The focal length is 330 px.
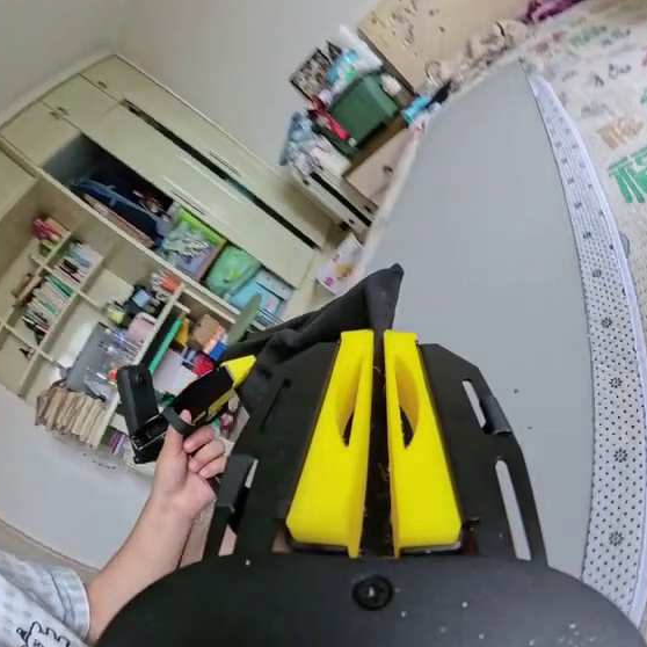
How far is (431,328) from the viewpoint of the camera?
42.3 centimetres

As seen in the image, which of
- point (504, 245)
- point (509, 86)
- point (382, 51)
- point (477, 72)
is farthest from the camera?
point (382, 51)

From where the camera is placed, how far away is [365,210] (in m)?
2.12

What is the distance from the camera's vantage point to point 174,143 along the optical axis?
227.8 centimetres

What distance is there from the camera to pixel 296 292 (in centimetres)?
263.0

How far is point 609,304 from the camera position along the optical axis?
0.23 metres

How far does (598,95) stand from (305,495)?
0.76 metres

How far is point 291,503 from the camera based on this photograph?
6.3 cm

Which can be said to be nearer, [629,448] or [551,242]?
[629,448]

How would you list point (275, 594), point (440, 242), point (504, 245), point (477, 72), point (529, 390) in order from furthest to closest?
point (477, 72), point (440, 242), point (504, 245), point (529, 390), point (275, 594)

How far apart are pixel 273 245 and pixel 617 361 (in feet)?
8.38

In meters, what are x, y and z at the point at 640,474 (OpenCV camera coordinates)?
(0.218, 0.106, 0.140)

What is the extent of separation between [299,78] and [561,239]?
2.39 m

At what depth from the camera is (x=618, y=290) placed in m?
0.22

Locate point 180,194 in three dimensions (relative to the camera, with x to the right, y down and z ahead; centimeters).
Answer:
(-108.7, -95.5, 224.1)

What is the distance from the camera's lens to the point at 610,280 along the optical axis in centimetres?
23.6

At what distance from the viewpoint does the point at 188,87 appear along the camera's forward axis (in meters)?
2.26

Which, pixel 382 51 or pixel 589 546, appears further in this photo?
pixel 382 51

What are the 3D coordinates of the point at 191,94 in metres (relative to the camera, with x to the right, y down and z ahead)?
(-1.184, -1.930, 2.308)

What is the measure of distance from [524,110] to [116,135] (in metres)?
2.68

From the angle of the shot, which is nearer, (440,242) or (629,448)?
(629,448)

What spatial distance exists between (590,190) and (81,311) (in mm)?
2800

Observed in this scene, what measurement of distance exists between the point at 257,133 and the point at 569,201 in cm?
272.5
